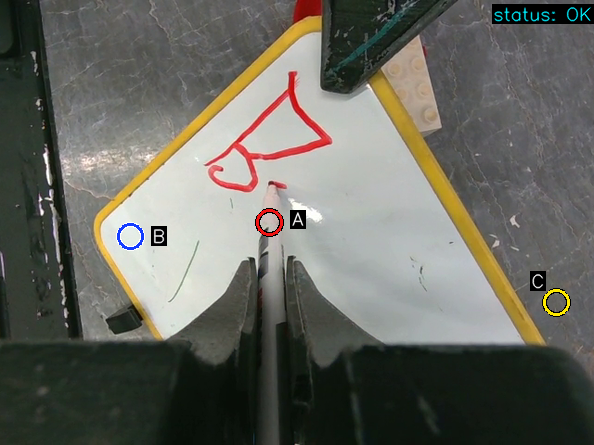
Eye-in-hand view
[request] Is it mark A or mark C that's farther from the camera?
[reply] mark C
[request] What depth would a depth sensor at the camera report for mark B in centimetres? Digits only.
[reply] 24.8
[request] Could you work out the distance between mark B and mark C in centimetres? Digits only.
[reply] 34.3
